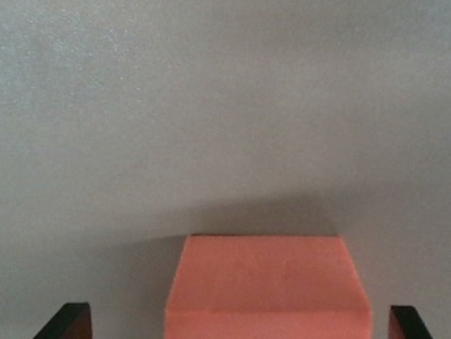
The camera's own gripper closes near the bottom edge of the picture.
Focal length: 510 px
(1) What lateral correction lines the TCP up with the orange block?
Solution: Right 1.0 cm
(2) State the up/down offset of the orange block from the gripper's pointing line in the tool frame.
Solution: Up 1.2 cm
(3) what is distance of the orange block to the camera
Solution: About 14.8 cm
